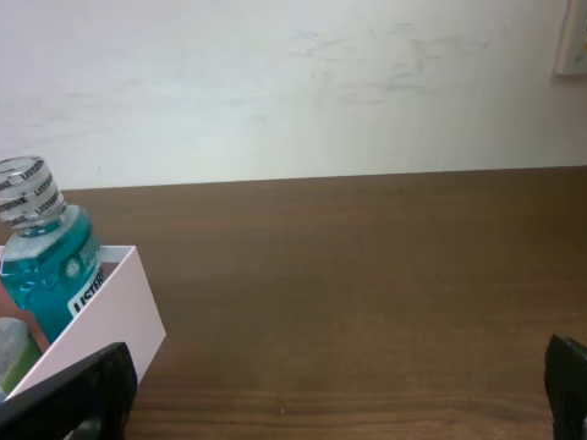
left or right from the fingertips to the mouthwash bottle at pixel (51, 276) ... Left.
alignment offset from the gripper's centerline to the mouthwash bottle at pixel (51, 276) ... 156 mm left, then 52 mm down.
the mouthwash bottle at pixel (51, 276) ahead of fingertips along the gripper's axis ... 117 mm.
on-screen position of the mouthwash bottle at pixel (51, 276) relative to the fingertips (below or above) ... Above.
